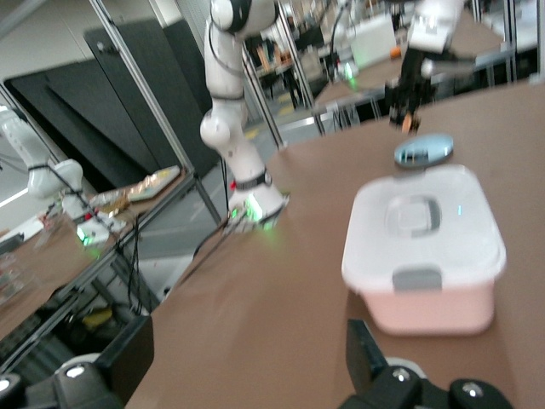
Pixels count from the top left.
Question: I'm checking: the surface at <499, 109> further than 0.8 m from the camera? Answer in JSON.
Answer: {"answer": true}

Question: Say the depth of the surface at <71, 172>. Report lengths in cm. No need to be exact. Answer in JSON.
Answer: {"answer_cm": 146}

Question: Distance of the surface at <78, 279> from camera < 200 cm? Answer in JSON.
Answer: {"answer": true}

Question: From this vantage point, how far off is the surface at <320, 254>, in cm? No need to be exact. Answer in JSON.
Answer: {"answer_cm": 86}

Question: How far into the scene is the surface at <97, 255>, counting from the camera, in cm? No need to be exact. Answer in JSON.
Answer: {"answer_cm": 138}

